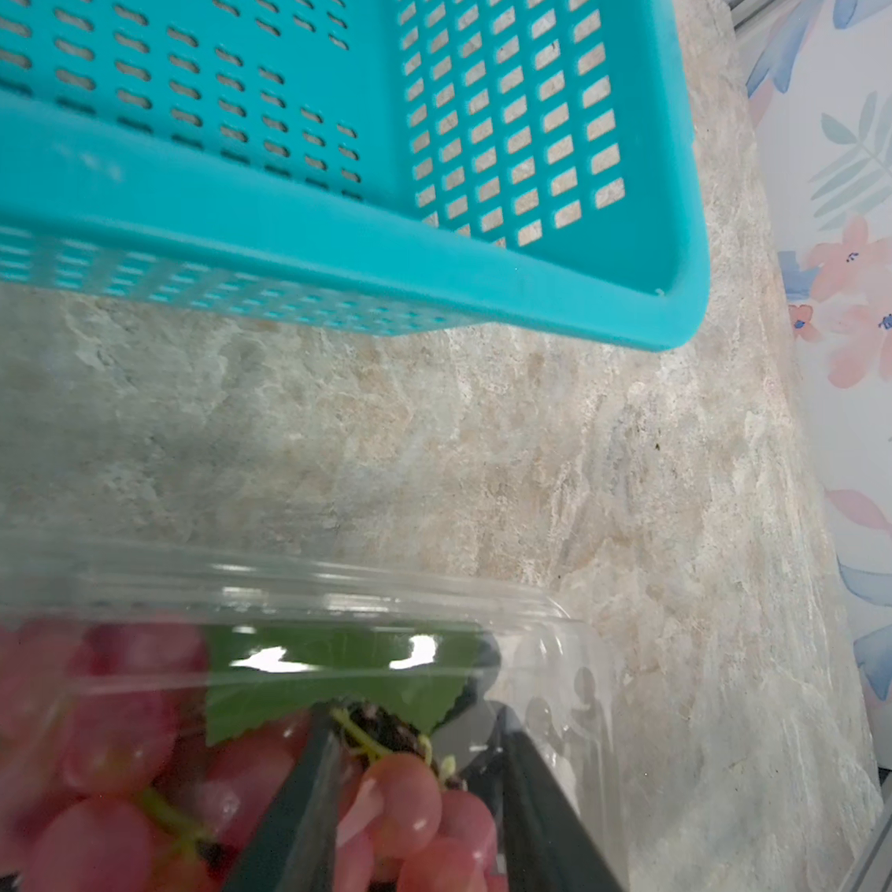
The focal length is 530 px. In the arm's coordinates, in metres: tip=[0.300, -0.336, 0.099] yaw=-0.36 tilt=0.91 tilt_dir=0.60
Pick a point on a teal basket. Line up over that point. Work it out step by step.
Teal basket: pixel (388, 153)
Spot straight below the gripper: (258, 685)
Error right in the picture: about 0.037 m
Error up in the picture: about 0.188 m
Picture right, in the arm's axes = (cos(yaw), sin(yaw)) = (cos(-0.36), sin(-0.36)) = (0.936, -0.352)
Picture up, in the arm's axes = (-sin(yaw), cos(yaw)) = (0.352, 0.936)
Move = error right * picture right + error up * picture up = 0.037 * (0.936, -0.352) + 0.188 * (0.352, 0.936) = (0.101, 0.163) m
Target = tip + move = (0.300, -0.336) + (0.101, 0.163) = (0.401, -0.173) m
Length of the move = sqrt(0.101^2 + 0.163^2) = 0.192 m
Lined up before moving (within 0.02 m)? 0.192 >= 0.02, so no
